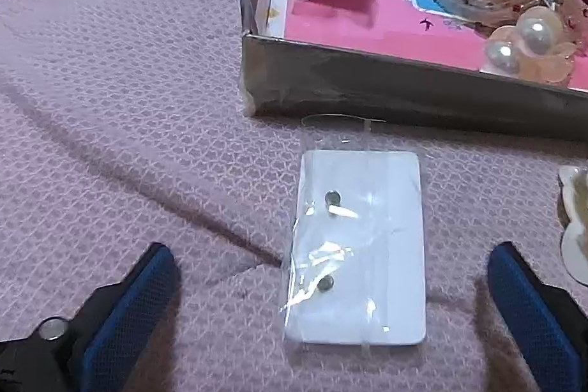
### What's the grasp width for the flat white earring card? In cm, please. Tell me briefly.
I'd say 4.1 cm.

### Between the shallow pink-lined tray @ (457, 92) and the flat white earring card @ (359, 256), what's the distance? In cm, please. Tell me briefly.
Roughly 6.9 cm.

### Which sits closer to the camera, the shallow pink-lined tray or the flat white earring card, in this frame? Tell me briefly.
Should be the flat white earring card.

